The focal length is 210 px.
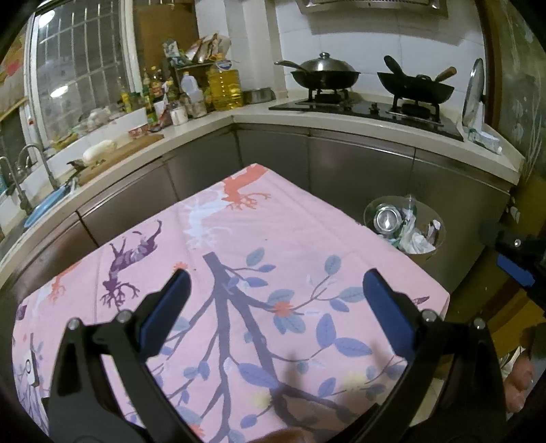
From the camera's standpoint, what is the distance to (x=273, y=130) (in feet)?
2.63

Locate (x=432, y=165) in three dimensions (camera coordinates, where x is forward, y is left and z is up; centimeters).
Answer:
(48.3, -46.5, 14.6)

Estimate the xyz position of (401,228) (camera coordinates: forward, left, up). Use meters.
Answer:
(0.401, -0.275, -0.030)

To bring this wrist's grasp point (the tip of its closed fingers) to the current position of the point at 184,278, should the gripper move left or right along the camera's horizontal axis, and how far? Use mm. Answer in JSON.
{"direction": "left", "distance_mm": 50}

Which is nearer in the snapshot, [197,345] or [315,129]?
[197,345]

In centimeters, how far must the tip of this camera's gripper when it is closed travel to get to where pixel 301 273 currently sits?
21.0

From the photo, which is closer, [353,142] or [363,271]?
[363,271]

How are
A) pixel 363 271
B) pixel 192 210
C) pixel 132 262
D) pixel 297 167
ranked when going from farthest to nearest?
pixel 297 167
pixel 192 210
pixel 132 262
pixel 363 271

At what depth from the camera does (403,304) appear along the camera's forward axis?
0.07 metres

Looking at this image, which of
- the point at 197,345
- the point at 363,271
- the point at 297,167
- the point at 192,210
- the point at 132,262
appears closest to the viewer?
the point at 197,345

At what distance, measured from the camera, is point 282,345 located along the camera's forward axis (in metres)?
0.24

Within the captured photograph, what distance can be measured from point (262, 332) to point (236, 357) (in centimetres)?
5.1

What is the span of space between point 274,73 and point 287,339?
1.34 m

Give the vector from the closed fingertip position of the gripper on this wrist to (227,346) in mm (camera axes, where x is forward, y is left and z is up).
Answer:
(111, 66, -146)

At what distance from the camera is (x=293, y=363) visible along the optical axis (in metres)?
0.22

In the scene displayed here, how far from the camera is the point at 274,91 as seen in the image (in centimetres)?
115.9

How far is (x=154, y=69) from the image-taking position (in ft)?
2.98

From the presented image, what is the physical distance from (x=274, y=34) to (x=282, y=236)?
1282mm

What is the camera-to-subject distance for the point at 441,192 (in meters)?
0.50

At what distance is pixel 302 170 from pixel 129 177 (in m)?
0.66

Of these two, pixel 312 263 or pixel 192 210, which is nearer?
pixel 312 263

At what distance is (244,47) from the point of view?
3.352 feet

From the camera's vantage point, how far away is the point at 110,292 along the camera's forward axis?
12.06 inches

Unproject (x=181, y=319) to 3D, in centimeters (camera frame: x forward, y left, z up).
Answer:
(27.3, 14.7, -16.3)

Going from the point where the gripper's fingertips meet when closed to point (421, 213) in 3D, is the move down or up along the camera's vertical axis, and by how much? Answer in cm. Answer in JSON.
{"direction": "up", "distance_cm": 3.9}

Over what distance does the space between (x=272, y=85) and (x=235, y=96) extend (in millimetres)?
280

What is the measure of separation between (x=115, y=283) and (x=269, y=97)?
3.967 ft
